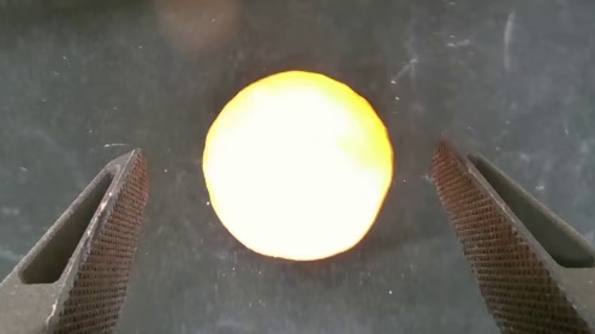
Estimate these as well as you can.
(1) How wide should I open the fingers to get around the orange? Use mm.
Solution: 69 millimeters
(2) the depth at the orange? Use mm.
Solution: 130 millimeters
